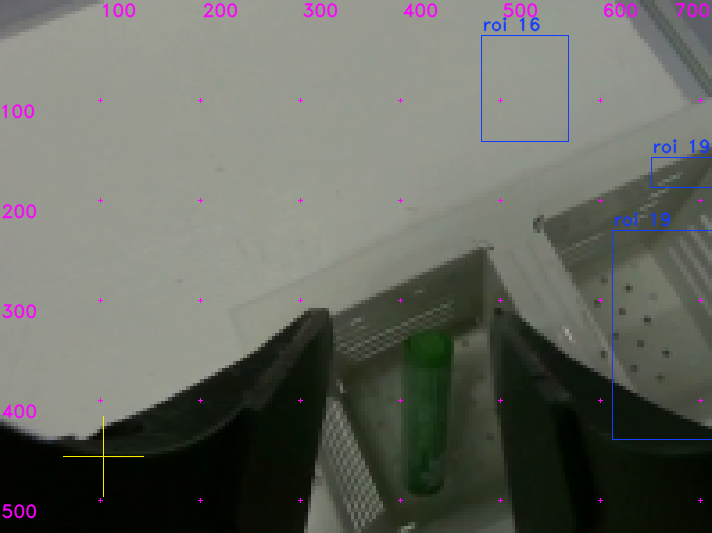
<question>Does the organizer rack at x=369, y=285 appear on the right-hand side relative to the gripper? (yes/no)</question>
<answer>no</answer>
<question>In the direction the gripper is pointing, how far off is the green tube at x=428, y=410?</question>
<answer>Approximately 2.4 centimeters.</answer>
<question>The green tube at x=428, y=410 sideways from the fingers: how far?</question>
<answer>Best guess: 0.8 centimeters to the right.</answer>
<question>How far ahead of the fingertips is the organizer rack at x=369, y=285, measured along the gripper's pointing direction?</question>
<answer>Approx. 2.9 centimeters.</answer>
